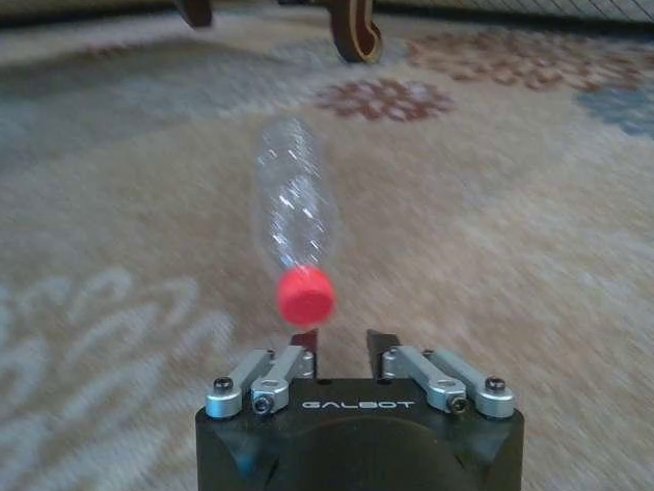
Can you tell if the point at (x=410, y=89) is more than 60 inches away from the camera?
Answer: No
The point at (x=153, y=440) closer than 4 inches to the lens?
Answer: No
How far are the point at (x=512, y=362) and the point at (x=114, y=215) from each other?
Answer: Approximately 13.5 inches
Report the depth value at the point at (x=69, y=468).
Answer: Approximately 7.2 inches
